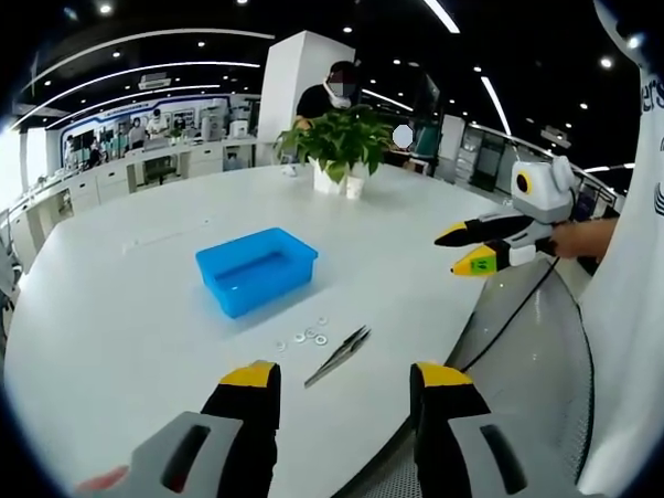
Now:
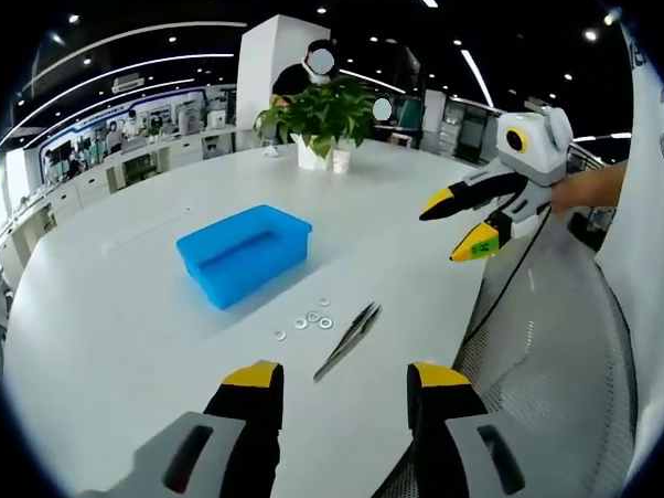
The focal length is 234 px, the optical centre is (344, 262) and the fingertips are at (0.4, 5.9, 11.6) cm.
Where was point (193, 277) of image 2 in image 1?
[208, 287]
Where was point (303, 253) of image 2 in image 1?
[308, 276]
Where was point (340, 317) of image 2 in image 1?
[334, 336]
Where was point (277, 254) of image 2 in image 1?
[285, 275]
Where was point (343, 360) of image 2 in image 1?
[332, 373]
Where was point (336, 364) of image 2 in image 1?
[326, 375]
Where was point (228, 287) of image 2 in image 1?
[241, 300]
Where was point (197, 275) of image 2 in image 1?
[213, 286]
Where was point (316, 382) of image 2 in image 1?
[306, 388]
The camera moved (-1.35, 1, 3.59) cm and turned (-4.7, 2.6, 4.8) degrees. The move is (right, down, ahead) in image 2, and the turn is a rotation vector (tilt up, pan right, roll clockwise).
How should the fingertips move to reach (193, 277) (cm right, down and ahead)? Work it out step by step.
Match in image 1: (208, 287)
Lens distortion: too large to triangulate
Depth ~ 27.1 cm
Right of the camera ~ -20.5 cm
Down from the camera ~ 2.1 cm
From the fingertips = (right, down, depth) - fingertips = (-20.5, 2.1, 27.1) - (0.4, 5.9, 11.6) = (-20.9, -3.8, 15.5) cm
Between the fingers? no
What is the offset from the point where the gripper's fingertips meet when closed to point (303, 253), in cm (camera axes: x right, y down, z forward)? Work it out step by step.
Match in image 1: (308, 276)
Lens distortion: small
Corrected for the turn = (308, 276) rotated by (4.7, -2.6, -4.8) degrees = (298, 260)
Shift in y = 260 - 253 = 7 px, too small to triangulate
Depth ~ 33.3 cm
Right of the camera = (x - centre x) * depth / focal length = (303 - 344) * 33.3 / 234 = -5.8 cm
Down from the camera = (y - centre y) * depth / focal length = (253 - 262) * 33.3 / 234 = -1.3 cm
From the fingertips = (right, down, depth) - fingertips = (-5.8, -1.3, 33.3) - (0.4, 5.9, 11.6) = (-6.2, -7.2, 21.7) cm
Between the fingers? no
